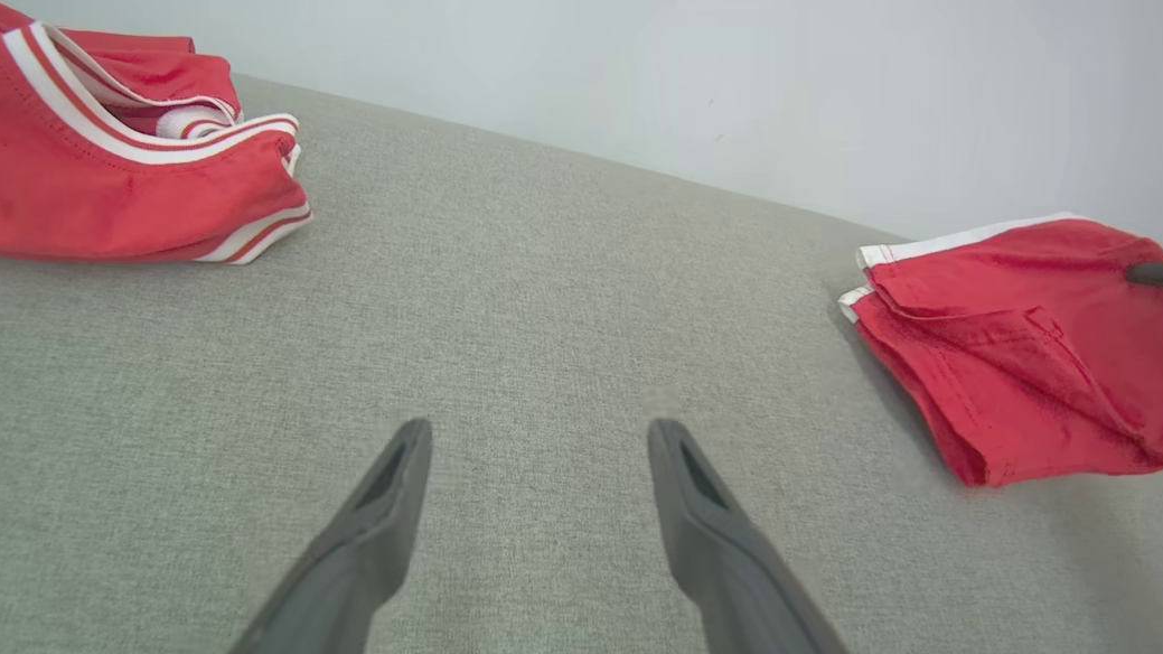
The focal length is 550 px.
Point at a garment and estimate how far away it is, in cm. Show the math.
Location: (35, 140)
Opposite edges: (58, 258), (67, 30)
Size in the image = sqrt((67 - 58)^2 + (258 - 30)^2) = 228 px
Real size ≈ 8.8 cm
Distance from the camera = focal length * real size / size in the image = 550 * 8.8 / 228 = 21.2 cm
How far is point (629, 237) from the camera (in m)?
0.345
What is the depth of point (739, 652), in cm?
6.4
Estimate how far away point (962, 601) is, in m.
0.243
